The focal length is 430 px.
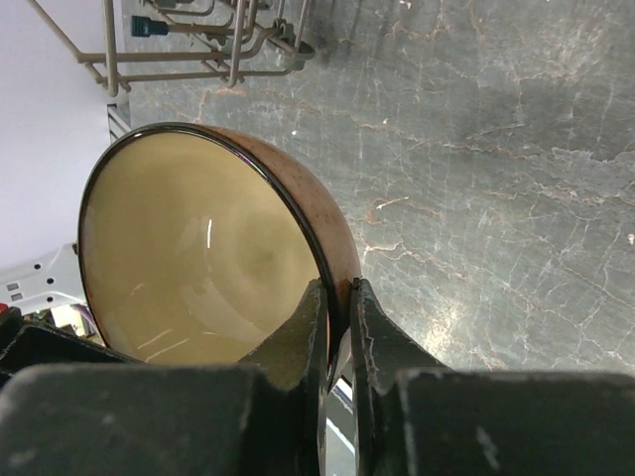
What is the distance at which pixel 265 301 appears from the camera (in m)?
0.210

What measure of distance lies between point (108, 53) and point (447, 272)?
0.240 m

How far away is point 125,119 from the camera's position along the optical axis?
694 mm

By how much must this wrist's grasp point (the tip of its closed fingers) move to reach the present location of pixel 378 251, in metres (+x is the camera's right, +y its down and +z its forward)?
(0.042, -0.006, 0.197)

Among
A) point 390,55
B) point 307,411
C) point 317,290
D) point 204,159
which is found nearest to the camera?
point 307,411

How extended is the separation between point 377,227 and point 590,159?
16.2 centimetres

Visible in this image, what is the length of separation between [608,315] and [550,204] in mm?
69

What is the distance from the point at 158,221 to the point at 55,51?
585 millimetres

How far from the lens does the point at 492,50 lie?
23.2 centimetres

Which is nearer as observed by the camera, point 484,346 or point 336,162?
point 484,346

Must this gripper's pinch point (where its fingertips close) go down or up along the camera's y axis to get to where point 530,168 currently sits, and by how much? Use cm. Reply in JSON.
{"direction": "up", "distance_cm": 5.7}

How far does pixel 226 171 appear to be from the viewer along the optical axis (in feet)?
0.617

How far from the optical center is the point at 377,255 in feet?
1.141

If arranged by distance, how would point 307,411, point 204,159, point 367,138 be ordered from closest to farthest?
point 307,411 < point 204,159 < point 367,138

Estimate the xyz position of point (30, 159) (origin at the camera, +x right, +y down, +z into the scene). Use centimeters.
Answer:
(-44.8, -12.4, 69.7)

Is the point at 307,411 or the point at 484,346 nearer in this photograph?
the point at 307,411

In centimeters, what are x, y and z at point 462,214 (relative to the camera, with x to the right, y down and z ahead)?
(9.6, -1.5, 27.7)

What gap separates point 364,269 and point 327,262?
234mm

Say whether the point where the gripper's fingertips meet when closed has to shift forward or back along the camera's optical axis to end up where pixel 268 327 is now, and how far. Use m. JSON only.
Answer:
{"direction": "forward", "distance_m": 0.058}

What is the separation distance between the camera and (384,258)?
0.344m

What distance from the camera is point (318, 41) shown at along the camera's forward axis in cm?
32.9

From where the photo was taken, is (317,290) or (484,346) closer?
(317,290)

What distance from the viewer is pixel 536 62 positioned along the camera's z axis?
0.217 m

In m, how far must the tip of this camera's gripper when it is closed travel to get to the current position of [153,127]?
0.088

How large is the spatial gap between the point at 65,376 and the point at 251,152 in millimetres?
112

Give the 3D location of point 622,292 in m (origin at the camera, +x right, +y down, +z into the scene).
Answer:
(0.162, 0.029, 0.215)

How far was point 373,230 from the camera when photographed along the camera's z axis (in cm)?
34.4
